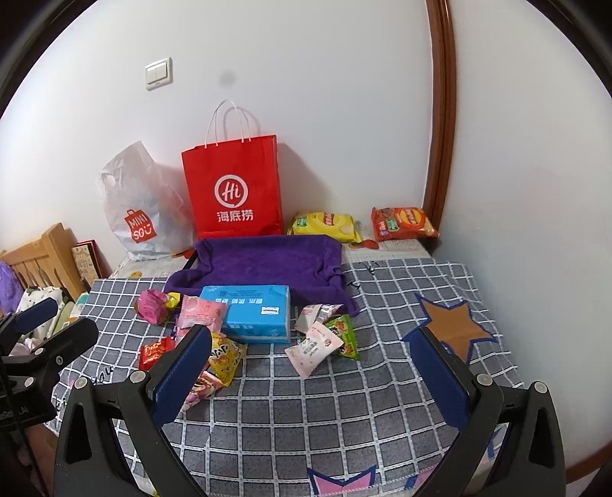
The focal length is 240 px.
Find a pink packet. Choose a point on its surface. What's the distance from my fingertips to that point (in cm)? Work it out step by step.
Where the fingertips would meet: at (312, 325), depth ~ 12.9 cm
Pink packet: at (319, 342), depth ~ 31.4 cm
Forward = object depth - fingertip depth = 31.4 - 12.9 = 18.5 cm
Right of the fingertips ~ 1.2 cm
Down from the fingertips ~ 7.8 cm
Total distance = sqrt(forward**2 + right**2 + down**2) = sqrt(18.5**2 + 1.2**2 + 7.8**2) = 20.1 cm
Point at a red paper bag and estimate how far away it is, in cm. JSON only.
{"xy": [232, 178], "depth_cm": 50.8}
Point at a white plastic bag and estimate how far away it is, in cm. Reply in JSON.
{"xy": [149, 218], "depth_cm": 49.4}
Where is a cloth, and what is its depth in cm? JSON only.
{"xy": [305, 263], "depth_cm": 53.3}
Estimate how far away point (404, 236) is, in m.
0.627
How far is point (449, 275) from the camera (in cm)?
49.3
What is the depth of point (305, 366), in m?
0.309
